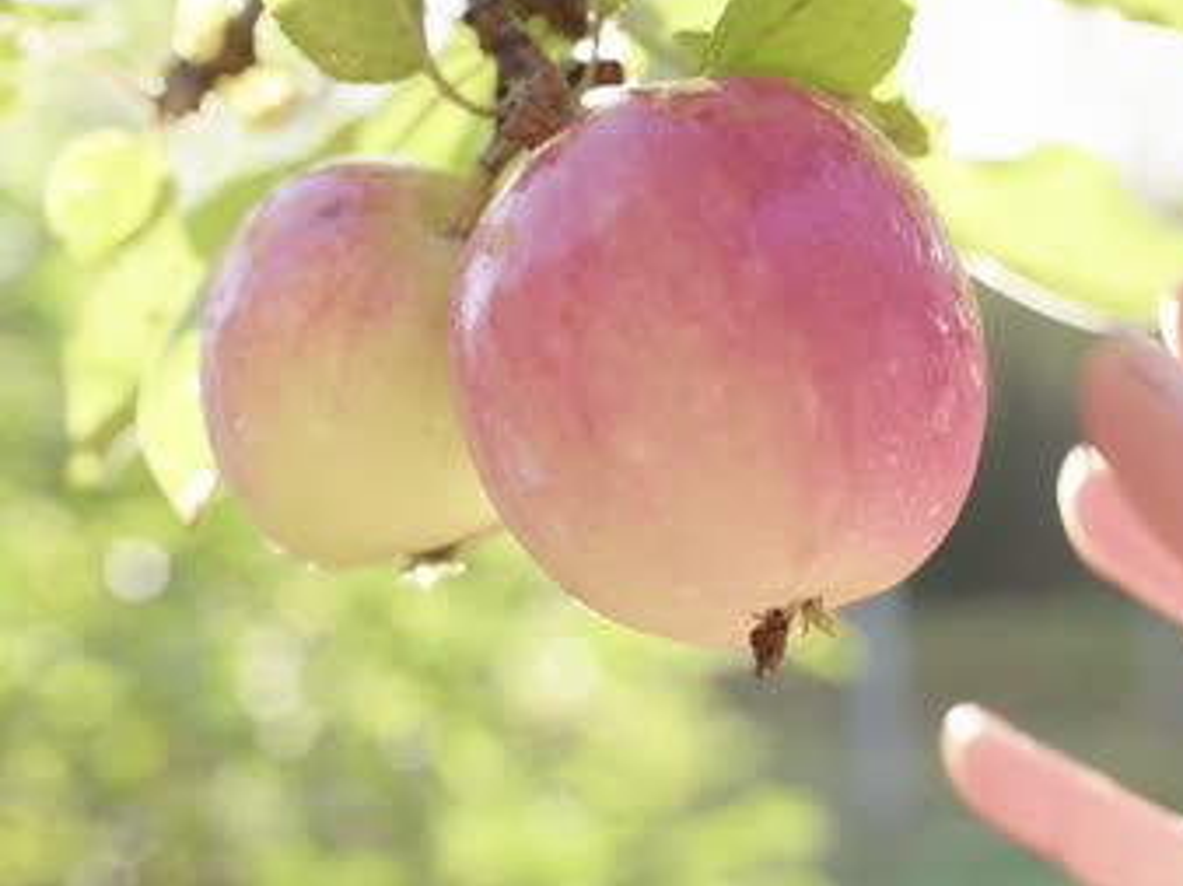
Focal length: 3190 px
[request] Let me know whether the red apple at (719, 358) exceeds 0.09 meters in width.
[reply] No.
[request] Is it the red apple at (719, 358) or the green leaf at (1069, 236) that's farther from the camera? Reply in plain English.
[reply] The farther one is the green leaf.
